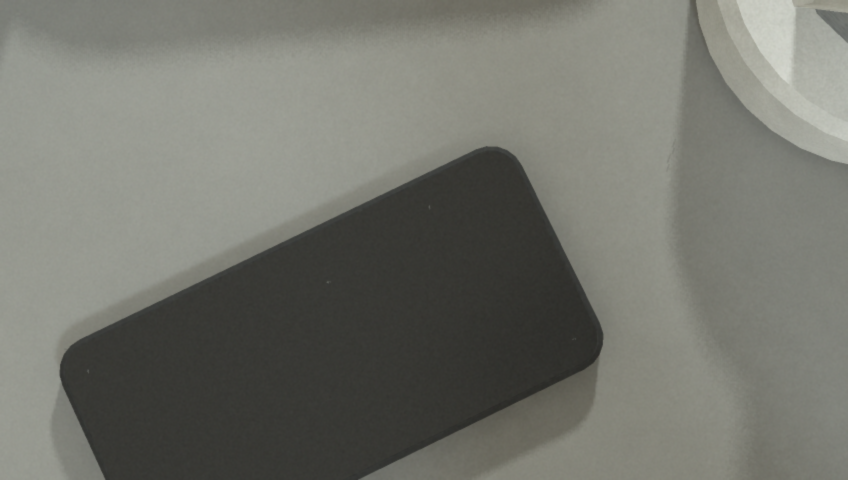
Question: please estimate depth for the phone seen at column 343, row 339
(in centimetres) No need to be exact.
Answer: 43 cm

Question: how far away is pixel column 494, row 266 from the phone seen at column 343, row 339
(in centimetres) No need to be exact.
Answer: 5 cm

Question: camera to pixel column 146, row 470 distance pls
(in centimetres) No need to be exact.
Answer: 43 cm

